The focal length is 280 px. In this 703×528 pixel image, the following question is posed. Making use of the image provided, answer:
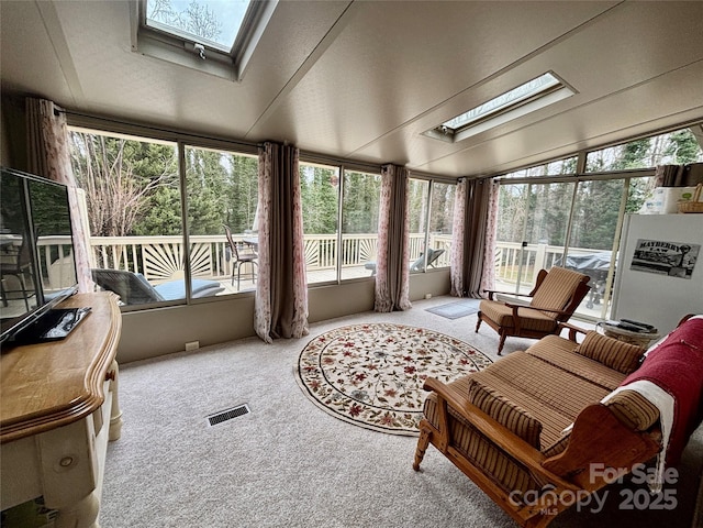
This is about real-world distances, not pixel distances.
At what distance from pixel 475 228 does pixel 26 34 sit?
212 inches

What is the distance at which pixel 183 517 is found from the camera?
1.28 meters

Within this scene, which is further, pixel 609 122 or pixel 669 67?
pixel 609 122

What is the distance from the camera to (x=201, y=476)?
4.87 ft

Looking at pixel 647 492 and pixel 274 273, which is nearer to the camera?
pixel 647 492

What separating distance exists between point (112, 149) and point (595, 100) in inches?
214

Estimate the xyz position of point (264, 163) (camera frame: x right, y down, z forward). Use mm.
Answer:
(-905, -1041, 2885)

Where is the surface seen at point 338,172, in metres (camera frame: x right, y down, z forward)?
(-0.17, -1.23, 3.73)

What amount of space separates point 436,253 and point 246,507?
4454mm

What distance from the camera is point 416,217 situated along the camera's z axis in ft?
16.5

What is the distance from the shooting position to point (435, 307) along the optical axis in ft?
14.8

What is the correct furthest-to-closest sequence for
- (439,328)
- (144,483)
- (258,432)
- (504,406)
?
(439,328) > (258,432) > (144,483) > (504,406)

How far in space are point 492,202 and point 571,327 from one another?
115 inches

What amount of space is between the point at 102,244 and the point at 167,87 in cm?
254

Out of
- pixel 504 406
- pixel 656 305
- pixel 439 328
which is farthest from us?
pixel 439 328

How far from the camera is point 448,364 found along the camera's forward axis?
2.73 m

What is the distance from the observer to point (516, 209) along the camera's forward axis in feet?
15.8

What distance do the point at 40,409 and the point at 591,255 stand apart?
5395 millimetres

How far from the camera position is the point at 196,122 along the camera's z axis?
7.93 ft

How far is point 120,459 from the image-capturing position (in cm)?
156

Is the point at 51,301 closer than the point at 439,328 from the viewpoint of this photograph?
Yes

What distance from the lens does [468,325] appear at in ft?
12.4

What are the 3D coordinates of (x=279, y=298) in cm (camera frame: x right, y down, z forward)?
(-82, 39, 316)
